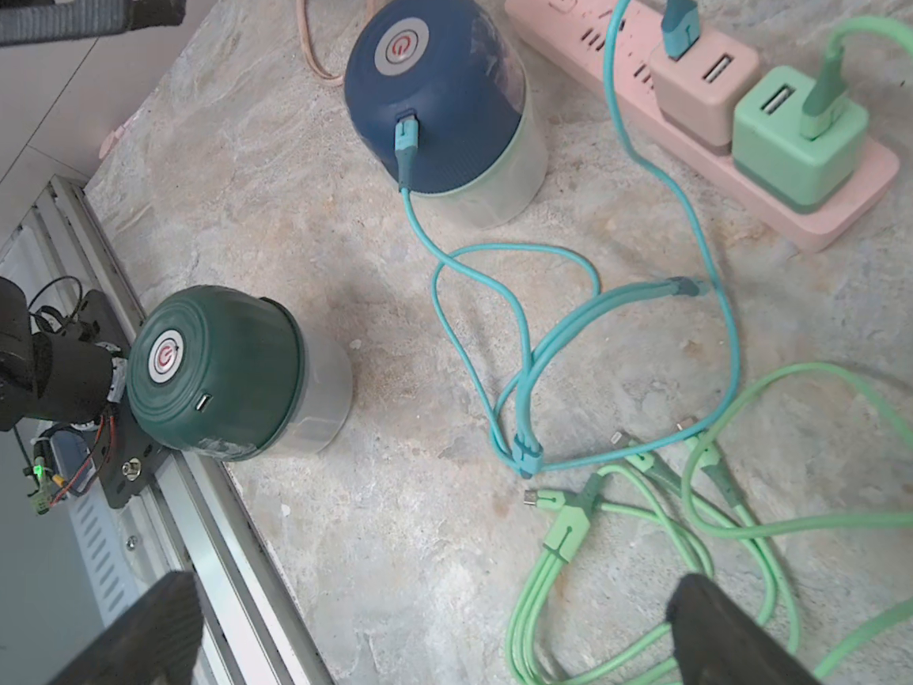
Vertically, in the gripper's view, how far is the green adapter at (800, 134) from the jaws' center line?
up: 4.8cm
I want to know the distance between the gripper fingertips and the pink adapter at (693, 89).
21.2cm
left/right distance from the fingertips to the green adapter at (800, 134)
right: 13.8cm
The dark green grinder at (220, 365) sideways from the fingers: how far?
left: 10.7cm
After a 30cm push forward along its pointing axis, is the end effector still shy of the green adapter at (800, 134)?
no
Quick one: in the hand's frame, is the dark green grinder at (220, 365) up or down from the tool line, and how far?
down: 6.1cm
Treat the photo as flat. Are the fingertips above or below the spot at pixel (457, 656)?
above
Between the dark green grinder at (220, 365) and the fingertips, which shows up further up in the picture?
the dark green grinder at (220, 365)
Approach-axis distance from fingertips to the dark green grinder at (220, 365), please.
16.0cm
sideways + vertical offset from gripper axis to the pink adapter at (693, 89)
right: 10.8cm / up: 6.0cm
